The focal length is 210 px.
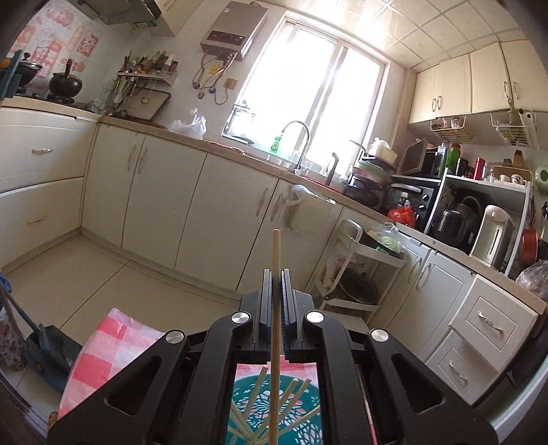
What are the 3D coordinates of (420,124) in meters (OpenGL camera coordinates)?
(1.225, 0.819, -1.297)

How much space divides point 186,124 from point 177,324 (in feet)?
3.50

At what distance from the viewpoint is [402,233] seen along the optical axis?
1.03m

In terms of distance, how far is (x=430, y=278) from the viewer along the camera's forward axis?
2.436ft

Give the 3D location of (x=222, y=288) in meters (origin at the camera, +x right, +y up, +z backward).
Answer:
(-0.285, -0.372, -1.134)

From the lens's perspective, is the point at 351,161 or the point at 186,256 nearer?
the point at 186,256

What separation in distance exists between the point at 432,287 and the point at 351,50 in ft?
6.71

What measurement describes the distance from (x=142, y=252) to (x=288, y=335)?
4.044ft

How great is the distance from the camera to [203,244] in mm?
1052

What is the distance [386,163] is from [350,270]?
0.84 metres

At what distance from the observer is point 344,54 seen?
138.6 centimetres

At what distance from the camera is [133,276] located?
955 millimetres

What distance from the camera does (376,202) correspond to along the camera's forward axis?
1396 millimetres

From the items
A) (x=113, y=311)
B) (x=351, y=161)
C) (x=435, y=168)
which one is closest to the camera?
(x=113, y=311)

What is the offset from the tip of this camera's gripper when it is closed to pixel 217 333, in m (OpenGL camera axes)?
(-0.020, -0.005, 0.064)

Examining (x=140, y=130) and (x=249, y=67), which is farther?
(x=249, y=67)

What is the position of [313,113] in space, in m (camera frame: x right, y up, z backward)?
(0.325, 0.867, -1.500)

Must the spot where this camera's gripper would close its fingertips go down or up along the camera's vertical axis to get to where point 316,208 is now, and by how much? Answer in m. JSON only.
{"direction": "up", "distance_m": 0.096}

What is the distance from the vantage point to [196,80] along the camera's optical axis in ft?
4.14

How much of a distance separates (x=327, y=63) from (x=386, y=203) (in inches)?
51.11

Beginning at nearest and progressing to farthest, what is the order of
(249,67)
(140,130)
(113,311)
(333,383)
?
(333,383) < (113,311) < (140,130) < (249,67)

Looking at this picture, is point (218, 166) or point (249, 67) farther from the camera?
point (249, 67)

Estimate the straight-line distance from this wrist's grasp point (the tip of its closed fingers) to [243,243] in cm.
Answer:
95.1

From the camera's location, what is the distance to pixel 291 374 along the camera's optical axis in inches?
12.64

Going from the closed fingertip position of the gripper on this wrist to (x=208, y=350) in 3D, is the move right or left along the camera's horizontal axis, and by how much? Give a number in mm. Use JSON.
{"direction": "left", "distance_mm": 21}

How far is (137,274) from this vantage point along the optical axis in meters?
0.99

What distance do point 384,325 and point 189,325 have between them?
3.231 ft
